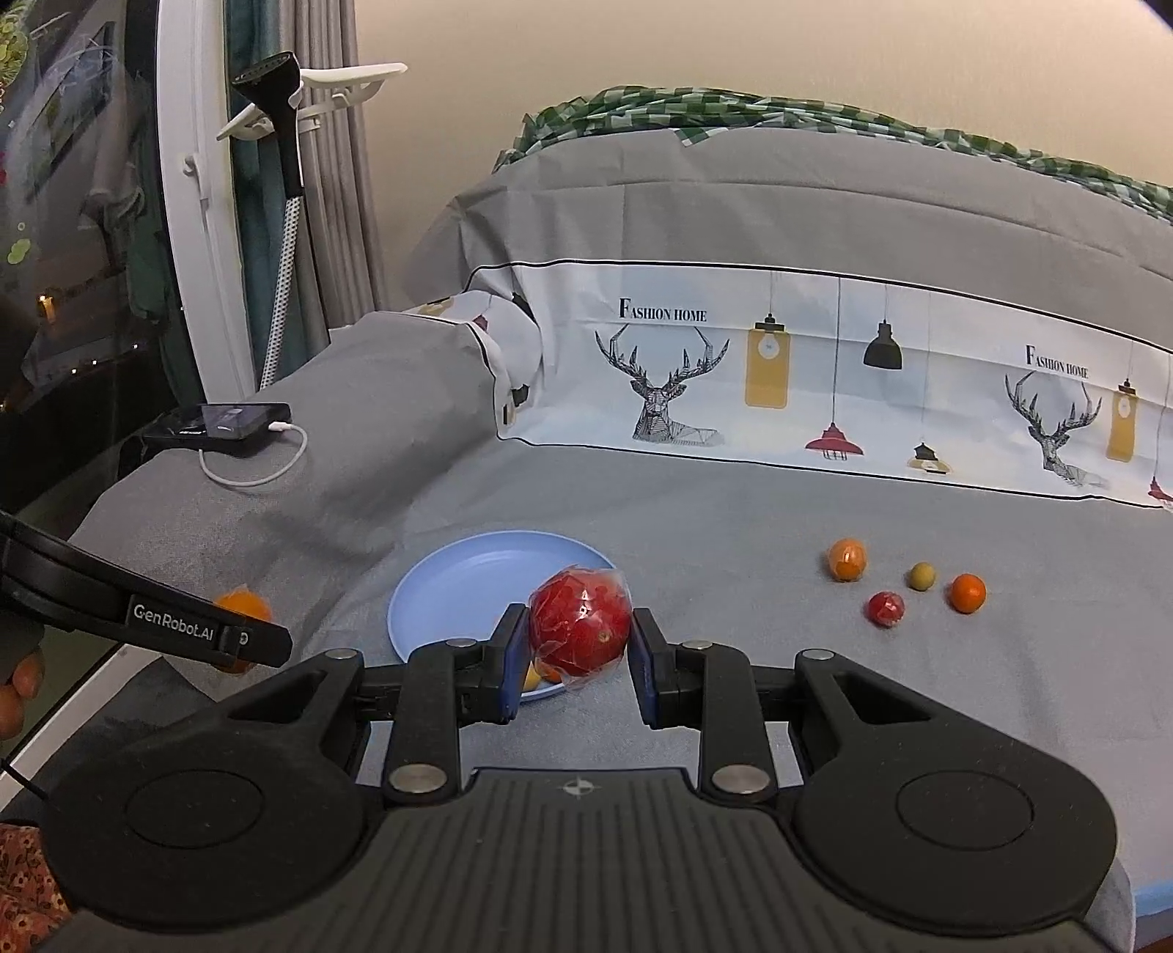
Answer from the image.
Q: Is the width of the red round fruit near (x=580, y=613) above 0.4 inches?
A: yes
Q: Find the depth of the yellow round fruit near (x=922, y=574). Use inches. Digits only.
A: 17.4
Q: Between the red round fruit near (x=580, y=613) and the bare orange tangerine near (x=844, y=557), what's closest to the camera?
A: red round fruit
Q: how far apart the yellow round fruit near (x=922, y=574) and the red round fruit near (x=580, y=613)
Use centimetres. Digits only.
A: 45.1
